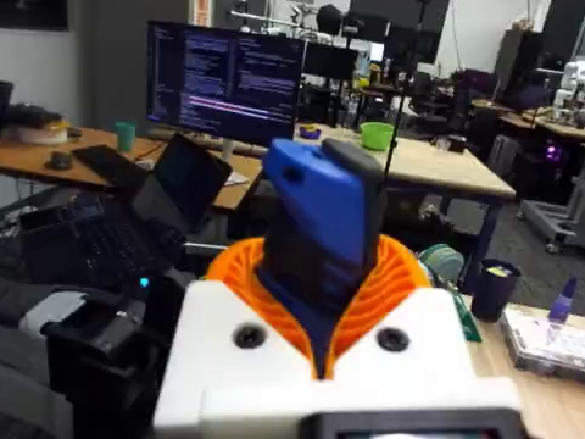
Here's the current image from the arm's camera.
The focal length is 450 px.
the spot at pixel column 295, row 294 distance from viewpoint: 0.17m
sensor-to-spot at pixel column 568, row 156 distance: 3.68m
3D dist the spot at pixel column 552, row 217 to the spot at pixel column 88, row 59: 3.53m
the spot at pixel column 290, row 78 distance to camera: 1.41m
nearest pick (the spot at pixel column 522, row 181, the spot at pixel column 88, row 59): The spot at pixel column 88, row 59
